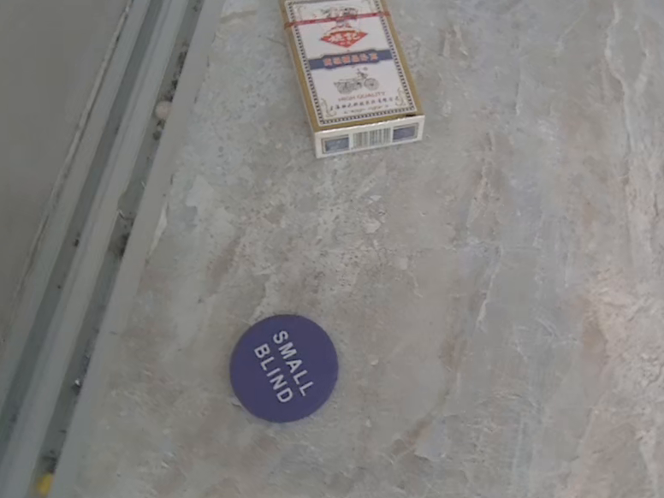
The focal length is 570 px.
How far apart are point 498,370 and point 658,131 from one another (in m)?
0.179

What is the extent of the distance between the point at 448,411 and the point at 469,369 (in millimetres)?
22

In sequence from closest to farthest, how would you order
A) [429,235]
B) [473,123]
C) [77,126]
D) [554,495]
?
[554,495] → [429,235] → [473,123] → [77,126]

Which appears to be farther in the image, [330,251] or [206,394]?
[330,251]

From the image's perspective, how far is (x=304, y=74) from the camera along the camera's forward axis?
32.2cm

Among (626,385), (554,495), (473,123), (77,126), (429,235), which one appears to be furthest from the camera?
(77,126)

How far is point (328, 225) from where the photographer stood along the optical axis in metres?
0.300

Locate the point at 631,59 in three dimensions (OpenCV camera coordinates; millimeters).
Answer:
(190, -112, 347)

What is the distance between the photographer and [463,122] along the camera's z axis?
0.328 m

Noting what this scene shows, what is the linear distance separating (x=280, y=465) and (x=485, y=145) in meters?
0.192

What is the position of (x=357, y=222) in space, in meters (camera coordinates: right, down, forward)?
(0.015, -0.011, 0.300)

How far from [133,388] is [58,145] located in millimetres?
159

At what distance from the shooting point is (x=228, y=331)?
0.276m

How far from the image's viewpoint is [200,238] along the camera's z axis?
300 mm

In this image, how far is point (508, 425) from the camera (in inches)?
9.68

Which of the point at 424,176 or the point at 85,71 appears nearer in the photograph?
the point at 424,176

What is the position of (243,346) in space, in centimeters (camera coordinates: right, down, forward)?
(-3.7, 4.3, 26.9)

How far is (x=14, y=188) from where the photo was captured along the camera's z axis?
1.103 ft

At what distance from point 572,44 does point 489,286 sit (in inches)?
6.80

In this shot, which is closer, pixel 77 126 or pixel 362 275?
pixel 362 275

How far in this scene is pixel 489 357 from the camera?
0.262m

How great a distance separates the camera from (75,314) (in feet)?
1.033

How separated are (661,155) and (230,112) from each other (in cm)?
24.4
